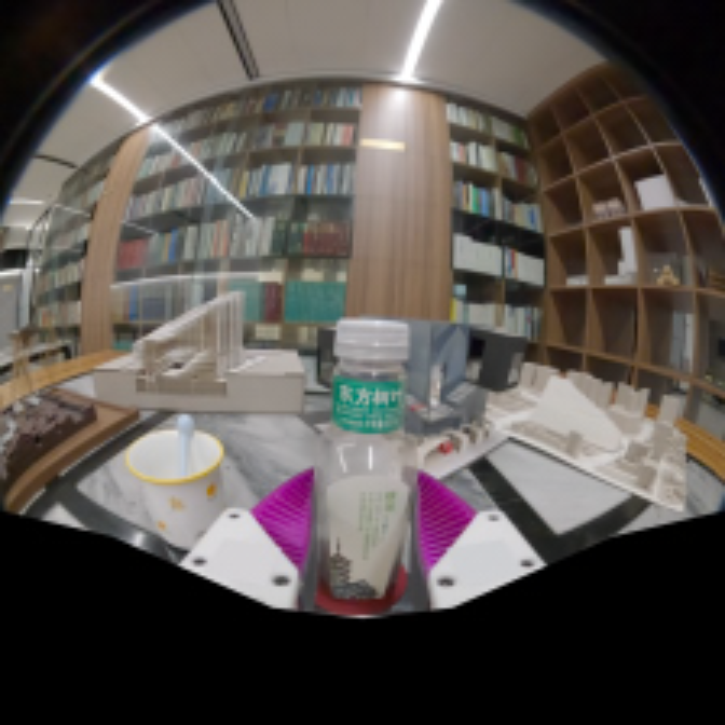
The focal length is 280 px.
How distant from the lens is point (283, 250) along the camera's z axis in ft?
6.205

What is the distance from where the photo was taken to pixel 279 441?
17.33 inches

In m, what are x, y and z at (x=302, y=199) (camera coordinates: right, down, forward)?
(-0.456, -1.226, 1.850)

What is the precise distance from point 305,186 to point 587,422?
2.203 m

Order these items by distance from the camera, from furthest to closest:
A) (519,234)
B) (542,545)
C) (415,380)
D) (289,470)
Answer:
(519,234)
(415,380)
(289,470)
(542,545)

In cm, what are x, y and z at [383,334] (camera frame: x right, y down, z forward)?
(1.0, -1.3, 13.3)

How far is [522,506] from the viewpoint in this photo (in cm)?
27.7

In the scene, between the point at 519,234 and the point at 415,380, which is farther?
the point at 519,234

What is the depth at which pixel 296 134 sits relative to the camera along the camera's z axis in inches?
67.39

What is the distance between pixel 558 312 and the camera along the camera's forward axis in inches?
81.53

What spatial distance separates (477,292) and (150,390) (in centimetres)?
267.3

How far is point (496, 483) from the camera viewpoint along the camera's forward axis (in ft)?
1.106

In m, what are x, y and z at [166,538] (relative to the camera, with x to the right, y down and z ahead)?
(-0.183, 0.165, 0.170)

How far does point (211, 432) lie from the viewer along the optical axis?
1.447 ft

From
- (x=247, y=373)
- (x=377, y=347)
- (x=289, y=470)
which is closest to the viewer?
(x=377, y=347)

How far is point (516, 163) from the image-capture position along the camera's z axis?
1.829 metres

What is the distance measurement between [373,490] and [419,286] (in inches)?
77.94

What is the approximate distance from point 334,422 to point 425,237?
206.6cm

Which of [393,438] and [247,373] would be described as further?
[247,373]

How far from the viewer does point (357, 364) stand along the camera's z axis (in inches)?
5.25

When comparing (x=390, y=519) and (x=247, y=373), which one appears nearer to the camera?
(x=390, y=519)

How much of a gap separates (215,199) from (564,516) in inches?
101.93

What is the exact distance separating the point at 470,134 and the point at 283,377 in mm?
2759
